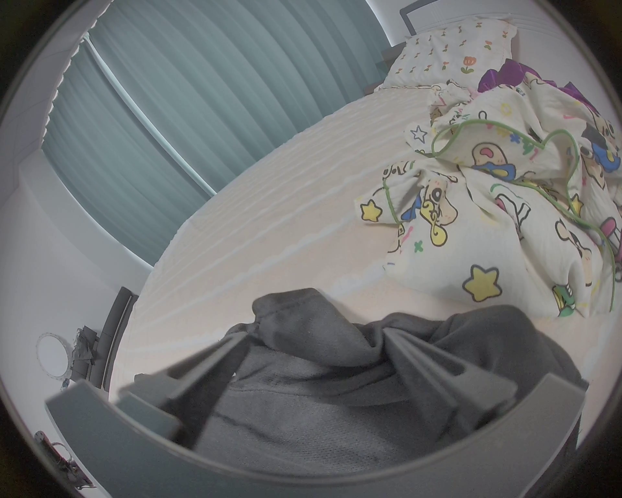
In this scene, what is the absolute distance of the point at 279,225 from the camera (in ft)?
0.84

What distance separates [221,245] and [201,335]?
0.657 feet

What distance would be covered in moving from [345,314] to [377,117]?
0.51 m

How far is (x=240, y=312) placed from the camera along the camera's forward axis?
0.18 metres

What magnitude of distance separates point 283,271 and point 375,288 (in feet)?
0.34

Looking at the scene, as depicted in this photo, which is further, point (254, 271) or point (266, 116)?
point (266, 116)

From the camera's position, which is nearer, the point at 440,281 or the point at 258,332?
the point at 440,281

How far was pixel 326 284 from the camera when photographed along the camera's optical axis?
14.6cm

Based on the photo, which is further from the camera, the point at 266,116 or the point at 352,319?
the point at 266,116

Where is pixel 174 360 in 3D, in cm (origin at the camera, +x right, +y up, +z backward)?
(-22.2, -18.0, -19.5)

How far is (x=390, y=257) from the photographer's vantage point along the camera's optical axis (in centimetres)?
11.7

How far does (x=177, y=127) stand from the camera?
0.86 metres

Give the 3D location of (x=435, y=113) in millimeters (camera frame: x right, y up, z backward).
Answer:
(169, 183, -153)

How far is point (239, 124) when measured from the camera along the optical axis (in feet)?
3.17

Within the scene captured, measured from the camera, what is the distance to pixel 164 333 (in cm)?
26.1

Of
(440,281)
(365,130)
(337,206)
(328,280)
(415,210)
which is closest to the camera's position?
(440,281)

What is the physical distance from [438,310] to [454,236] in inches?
1.86

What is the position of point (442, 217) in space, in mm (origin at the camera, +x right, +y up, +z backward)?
(86, 21, -92)

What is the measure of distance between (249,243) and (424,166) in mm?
264

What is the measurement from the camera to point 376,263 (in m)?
0.13

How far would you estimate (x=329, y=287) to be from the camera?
0.14 meters

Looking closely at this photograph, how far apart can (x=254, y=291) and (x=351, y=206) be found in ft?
0.51

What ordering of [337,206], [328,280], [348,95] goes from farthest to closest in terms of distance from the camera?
[348,95] > [337,206] > [328,280]
